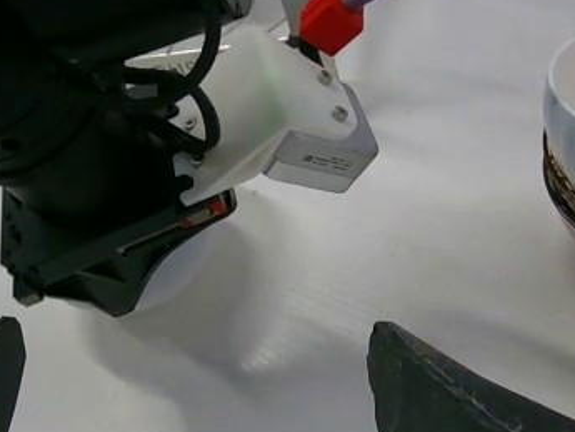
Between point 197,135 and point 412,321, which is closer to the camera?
point 197,135

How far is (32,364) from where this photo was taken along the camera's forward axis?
15.82 inches

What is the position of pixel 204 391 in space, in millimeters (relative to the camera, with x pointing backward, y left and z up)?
(-359, 47, -98)

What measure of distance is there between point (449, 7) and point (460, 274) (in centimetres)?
23.1

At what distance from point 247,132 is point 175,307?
0.610 ft

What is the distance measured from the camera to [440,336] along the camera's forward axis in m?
0.343

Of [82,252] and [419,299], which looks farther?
[419,299]

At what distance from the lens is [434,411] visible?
4.09 inches

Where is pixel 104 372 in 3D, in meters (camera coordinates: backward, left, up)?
(-0.384, 0.111, -0.095)

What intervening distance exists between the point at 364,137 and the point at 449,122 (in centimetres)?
19.3

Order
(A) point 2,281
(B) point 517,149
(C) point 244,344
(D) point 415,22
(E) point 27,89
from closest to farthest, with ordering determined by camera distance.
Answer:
(E) point 27,89
(C) point 244,344
(B) point 517,149
(A) point 2,281
(D) point 415,22

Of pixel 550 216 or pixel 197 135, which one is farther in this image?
pixel 550 216

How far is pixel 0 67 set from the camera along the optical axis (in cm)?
19.4

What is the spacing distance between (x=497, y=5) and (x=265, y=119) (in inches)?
12.31

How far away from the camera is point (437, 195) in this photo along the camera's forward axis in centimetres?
39.9

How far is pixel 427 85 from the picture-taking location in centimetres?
45.9

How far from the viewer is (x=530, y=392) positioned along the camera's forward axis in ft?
1.032

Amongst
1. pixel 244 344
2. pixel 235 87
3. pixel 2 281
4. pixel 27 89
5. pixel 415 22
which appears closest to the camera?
pixel 27 89

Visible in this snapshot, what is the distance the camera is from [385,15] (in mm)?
519

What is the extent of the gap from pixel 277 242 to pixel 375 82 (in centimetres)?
14.4

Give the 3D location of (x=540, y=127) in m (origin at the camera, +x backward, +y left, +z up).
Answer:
(-0.411, -0.149, 0.052)

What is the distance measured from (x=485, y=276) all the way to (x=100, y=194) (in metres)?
0.213

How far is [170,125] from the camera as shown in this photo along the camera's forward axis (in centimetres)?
25.4
